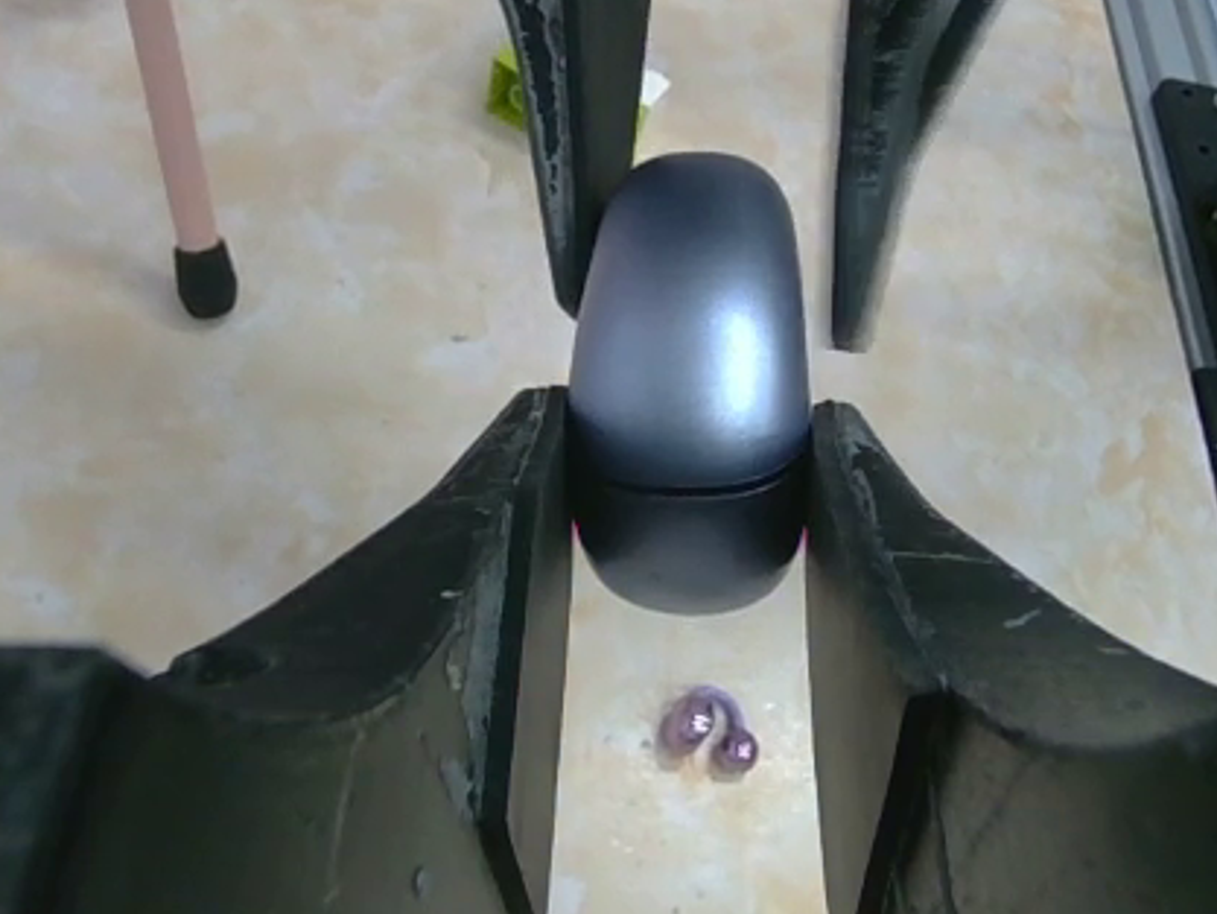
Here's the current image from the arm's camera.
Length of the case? 2.1 in
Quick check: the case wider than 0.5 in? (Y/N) Y
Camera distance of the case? 5.2 in
